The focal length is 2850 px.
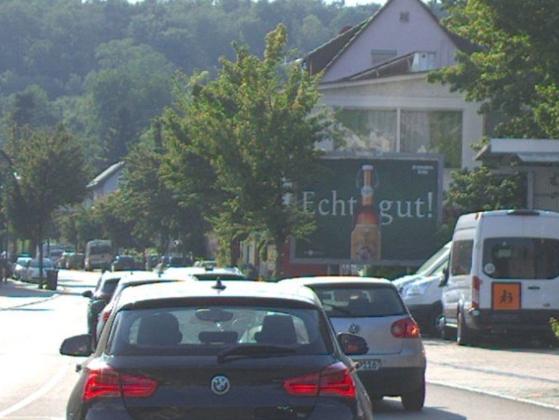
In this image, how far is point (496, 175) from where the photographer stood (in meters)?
72.3

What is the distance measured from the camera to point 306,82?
70.8 meters

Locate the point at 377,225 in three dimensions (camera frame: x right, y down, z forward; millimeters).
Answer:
(2483, 404, 72002)

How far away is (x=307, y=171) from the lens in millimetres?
69450

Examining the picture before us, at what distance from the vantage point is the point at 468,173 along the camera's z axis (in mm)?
71954

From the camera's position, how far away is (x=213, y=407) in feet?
50.4

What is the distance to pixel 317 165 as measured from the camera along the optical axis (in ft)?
227

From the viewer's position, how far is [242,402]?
1522 cm

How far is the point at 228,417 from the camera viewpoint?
15290 mm

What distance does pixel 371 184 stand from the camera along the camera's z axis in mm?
72027

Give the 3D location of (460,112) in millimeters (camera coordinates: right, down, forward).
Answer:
(4956, -2638, 78246)
